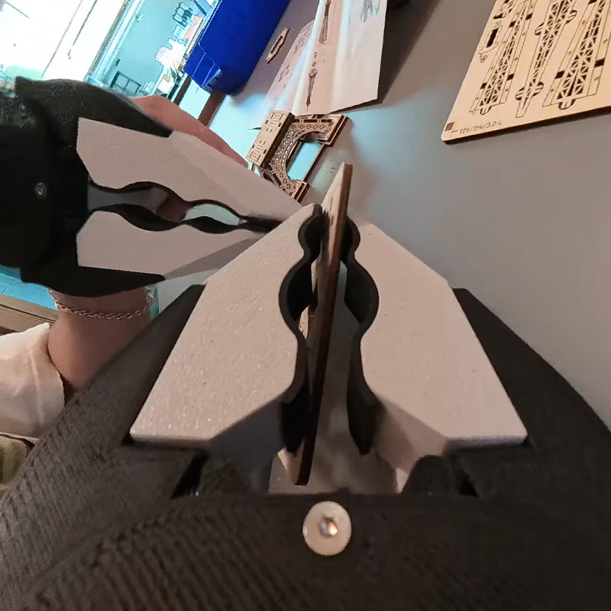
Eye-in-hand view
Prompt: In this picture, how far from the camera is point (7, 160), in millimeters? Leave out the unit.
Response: 167

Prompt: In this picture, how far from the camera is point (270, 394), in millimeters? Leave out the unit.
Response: 73

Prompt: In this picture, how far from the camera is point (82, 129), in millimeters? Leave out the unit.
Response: 157

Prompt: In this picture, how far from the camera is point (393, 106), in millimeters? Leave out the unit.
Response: 238

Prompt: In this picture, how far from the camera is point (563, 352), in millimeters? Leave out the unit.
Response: 113

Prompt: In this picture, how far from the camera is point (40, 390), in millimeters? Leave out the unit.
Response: 382

